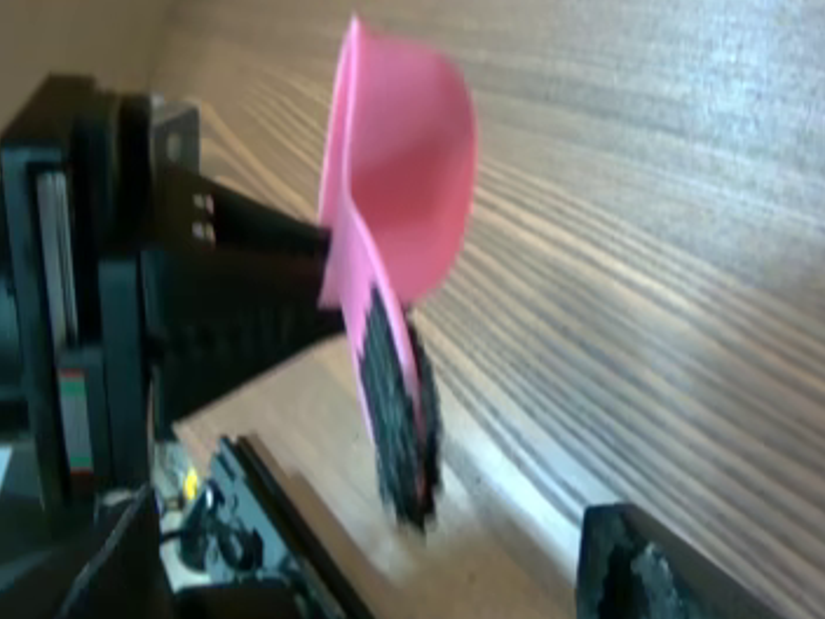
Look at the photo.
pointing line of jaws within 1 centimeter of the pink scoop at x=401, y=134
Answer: No
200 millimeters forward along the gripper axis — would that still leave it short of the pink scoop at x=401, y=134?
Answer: No
